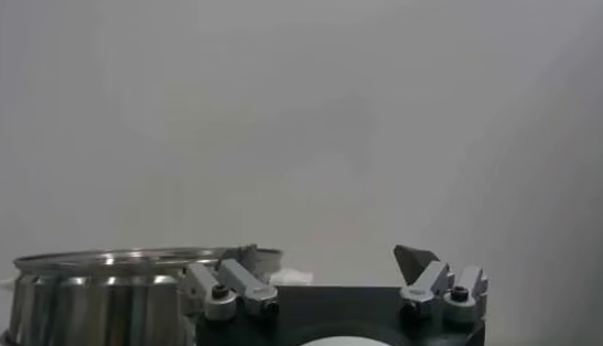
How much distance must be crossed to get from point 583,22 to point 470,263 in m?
0.579

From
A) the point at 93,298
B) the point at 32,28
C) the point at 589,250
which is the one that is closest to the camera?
the point at 93,298

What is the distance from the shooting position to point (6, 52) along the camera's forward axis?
830 mm

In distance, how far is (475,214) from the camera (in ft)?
2.479

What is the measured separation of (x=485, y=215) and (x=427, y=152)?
0.179 m

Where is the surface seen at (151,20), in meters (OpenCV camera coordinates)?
(-0.333, -0.339, 0.812)

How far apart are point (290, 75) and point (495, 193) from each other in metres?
0.502

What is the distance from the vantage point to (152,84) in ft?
2.641

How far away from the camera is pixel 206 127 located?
0.793 meters

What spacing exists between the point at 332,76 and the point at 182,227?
454 mm

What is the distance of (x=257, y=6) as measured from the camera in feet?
2.631

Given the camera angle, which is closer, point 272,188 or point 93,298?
point 93,298

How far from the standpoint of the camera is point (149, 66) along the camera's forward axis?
80.7 cm

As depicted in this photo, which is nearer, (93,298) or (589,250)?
(93,298)

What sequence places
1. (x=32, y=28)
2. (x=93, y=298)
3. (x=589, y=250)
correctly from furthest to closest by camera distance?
(x=32, y=28) → (x=589, y=250) → (x=93, y=298)

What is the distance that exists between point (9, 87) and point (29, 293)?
2.354ft

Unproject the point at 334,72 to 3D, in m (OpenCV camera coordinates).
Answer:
(0.072, -0.218, 0.785)

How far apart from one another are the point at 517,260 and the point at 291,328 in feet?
2.512

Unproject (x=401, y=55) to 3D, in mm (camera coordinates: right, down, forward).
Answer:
(217, -254, 781)

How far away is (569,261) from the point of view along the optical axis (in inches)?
29.13

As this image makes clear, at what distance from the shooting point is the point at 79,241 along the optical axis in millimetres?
797

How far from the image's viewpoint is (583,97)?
0.761 metres

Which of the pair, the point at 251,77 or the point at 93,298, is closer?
the point at 93,298
